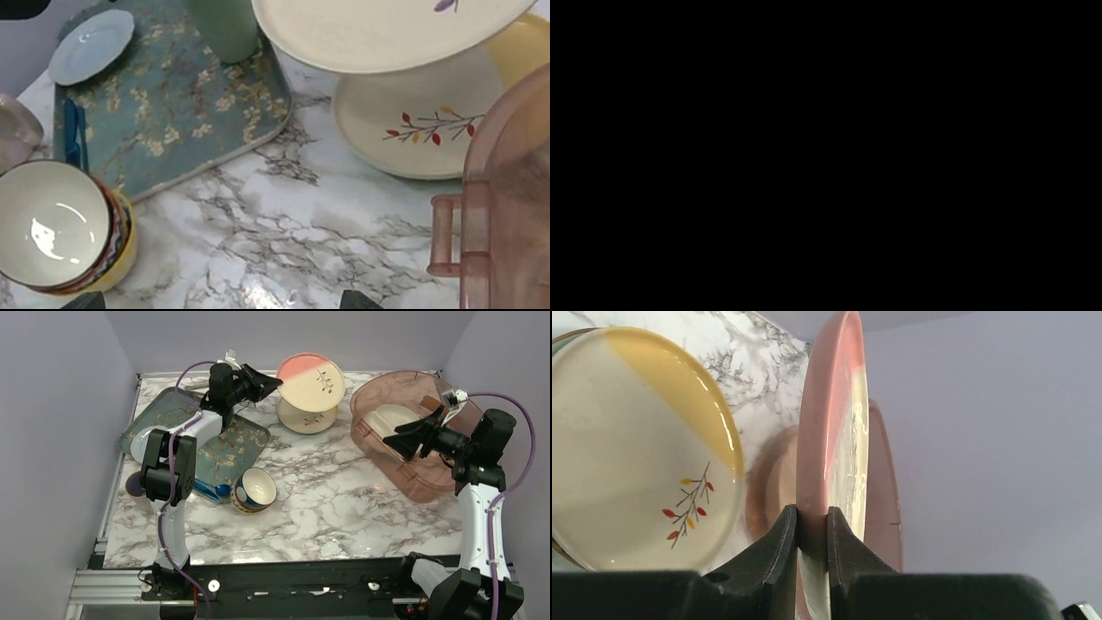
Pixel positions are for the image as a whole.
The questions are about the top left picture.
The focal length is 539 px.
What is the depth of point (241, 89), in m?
0.63
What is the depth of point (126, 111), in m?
0.69
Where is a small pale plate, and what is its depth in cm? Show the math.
Pixel: (92, 45)
Edges: (51, 78), (132, 15)
Apparent span = √((132 - 51)² + (78 - 15)²) = 103 px
Physical span ≈ 14.9 cm
Distance from the camera = focal length × physical span / apparent span = 539 × 14.9 / 103 = 78.0 cm
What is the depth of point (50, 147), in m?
0.73
